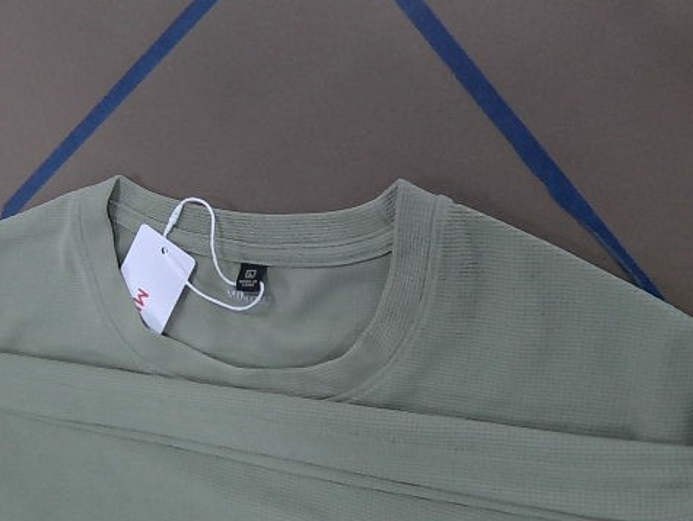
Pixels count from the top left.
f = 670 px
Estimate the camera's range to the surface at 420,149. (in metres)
0.318 m

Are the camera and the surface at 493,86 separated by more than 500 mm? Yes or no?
no

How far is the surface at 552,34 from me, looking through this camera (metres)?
0.297 m

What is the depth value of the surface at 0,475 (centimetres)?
41.1 cm

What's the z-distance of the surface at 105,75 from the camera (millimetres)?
368 mm

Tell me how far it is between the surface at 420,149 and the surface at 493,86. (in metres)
0.042 m

